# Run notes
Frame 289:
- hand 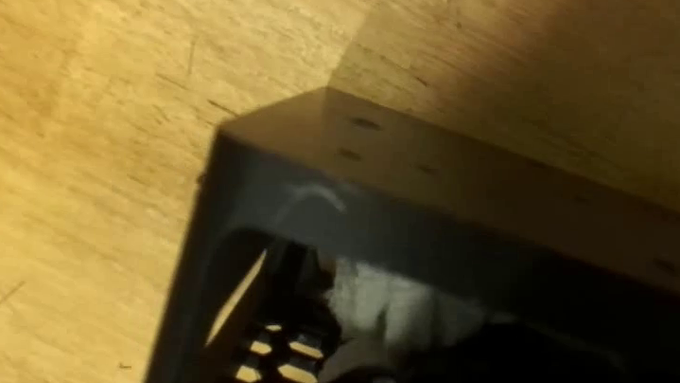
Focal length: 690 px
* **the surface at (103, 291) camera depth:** 0.24 m
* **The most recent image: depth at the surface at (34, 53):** 0.23 m
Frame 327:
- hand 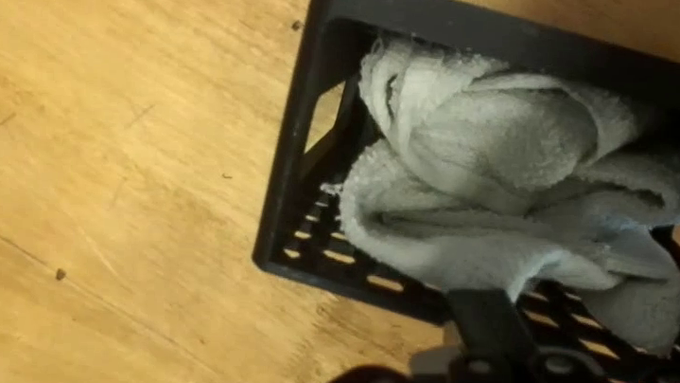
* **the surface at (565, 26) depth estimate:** 0.28 m
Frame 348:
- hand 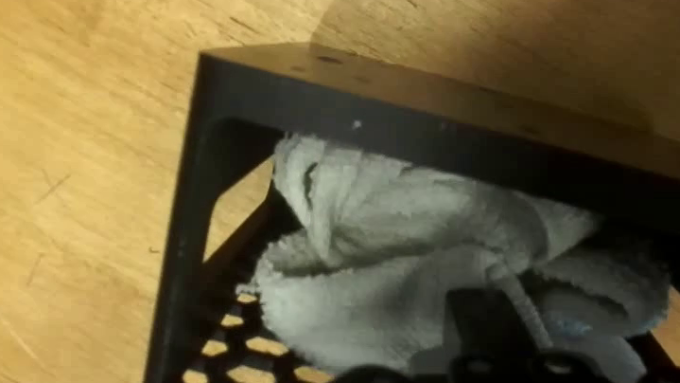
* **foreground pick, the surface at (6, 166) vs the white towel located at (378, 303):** The white towel located at (378, 303)
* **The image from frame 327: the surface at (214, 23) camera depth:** 0.31 m
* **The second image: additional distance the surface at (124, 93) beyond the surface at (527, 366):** 0.19 m
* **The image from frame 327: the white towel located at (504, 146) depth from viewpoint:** 0.20 m
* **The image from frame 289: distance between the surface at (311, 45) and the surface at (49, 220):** 0.11 m
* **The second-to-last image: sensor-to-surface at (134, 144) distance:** 0.33 m
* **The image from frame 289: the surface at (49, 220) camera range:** 0.24 m
